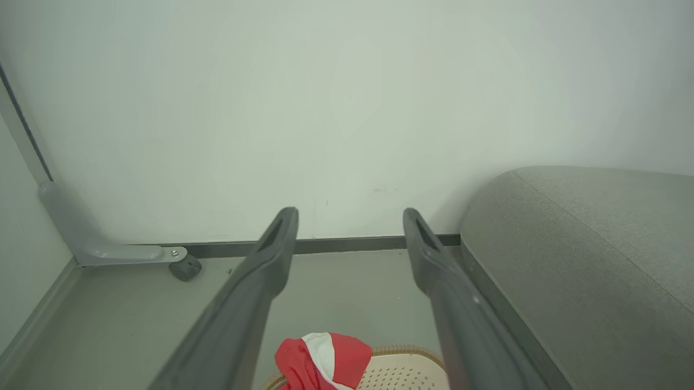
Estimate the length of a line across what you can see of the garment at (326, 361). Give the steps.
Actual size ≈ 13.6 cm
Endpoints: (275, 361), (368, 361)
Apparent size = 368 − 275 = 93 px
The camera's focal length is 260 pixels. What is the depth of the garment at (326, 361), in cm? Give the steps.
Distance from the camera = focal length × actual size ÷ apparent size = 260 × 13.6 ÷ 93 = 38.0 cm
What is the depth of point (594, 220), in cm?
44.3
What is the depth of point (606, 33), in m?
0.510
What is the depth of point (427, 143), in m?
0.597
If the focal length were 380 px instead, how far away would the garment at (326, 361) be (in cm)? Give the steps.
Distance from the camera = focal length × actual size ÷ apparent size = 380 × 13.6 ÷ 93 = 55.6 cm
